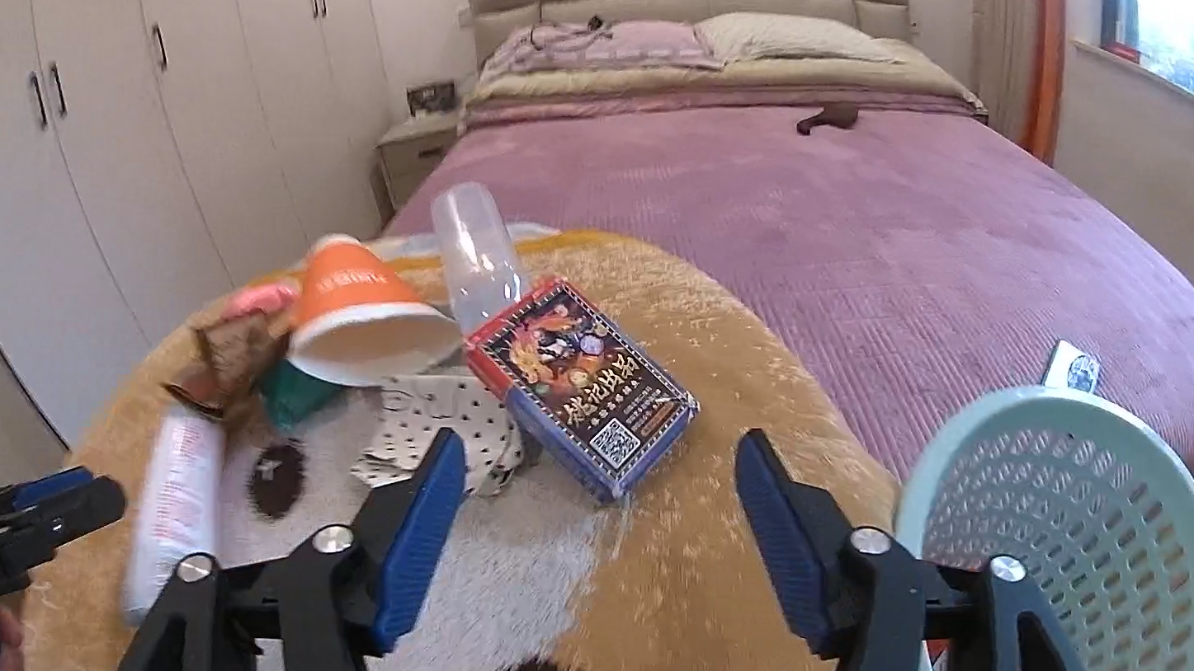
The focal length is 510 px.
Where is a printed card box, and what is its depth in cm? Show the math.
Pixel: (581, 391)
Opposite edges: (499, 315), (658, 460)
Apparent size = √((658 - 499)² + (460 - 315)²) = 215 px
Real size ≈ 9.4 cm
Distance from the camera = focal length · real size / apparent size = 510 · 9.4 / 215 = 22.3 cm
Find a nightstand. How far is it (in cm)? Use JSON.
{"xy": [416, 152], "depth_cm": 196.2}
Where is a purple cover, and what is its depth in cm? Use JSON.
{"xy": [894, 243], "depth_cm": 71.0}
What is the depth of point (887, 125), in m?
1.223
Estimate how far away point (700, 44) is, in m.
1.444
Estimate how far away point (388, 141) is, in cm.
193.0
